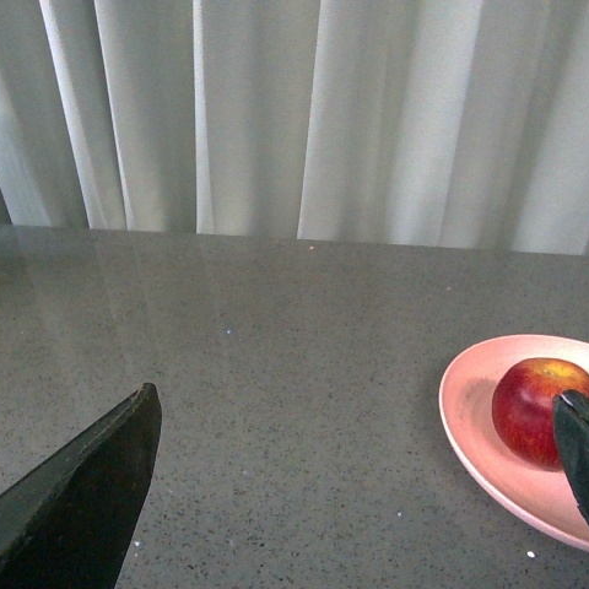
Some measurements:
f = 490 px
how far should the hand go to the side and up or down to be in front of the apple Move the gripper 15.8 cm right and 17.1 cm down.
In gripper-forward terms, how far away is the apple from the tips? Around 19.1 cm to go.
